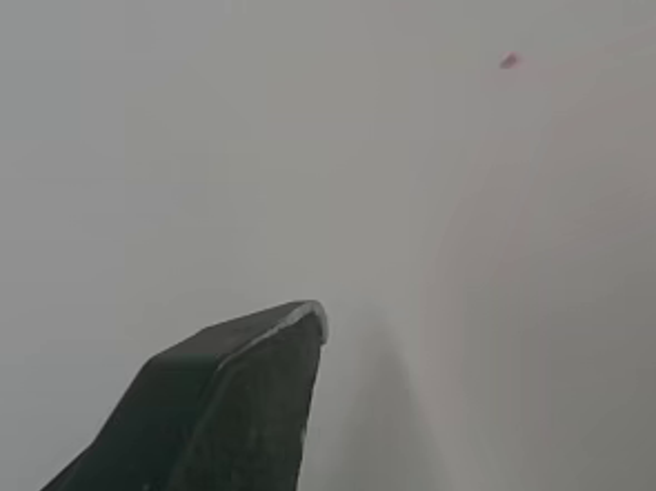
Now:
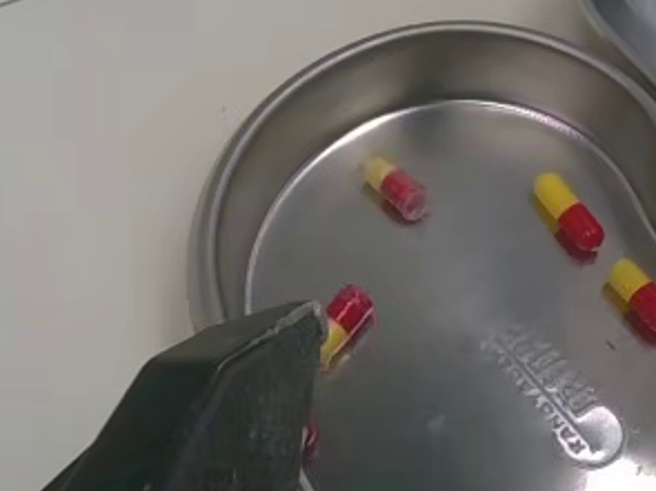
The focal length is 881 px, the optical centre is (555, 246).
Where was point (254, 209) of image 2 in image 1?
out of view
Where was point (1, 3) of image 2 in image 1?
out of view
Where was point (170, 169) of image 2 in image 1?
out of view
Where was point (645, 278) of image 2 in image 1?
out of view
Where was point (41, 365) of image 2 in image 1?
out of view
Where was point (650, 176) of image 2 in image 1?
out of view
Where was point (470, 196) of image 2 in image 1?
out of view
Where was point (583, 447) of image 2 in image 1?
out of view
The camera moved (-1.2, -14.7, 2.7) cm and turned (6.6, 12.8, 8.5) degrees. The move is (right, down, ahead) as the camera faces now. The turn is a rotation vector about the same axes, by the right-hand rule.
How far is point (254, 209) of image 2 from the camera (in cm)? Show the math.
Match in image 1: out of view, so can't triangulate
Depth by eye: about 19.4 cm
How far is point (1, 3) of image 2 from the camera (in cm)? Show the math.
Match in image 1: out of view, so can't triangulate
Depth by eye: about 24.2 cm
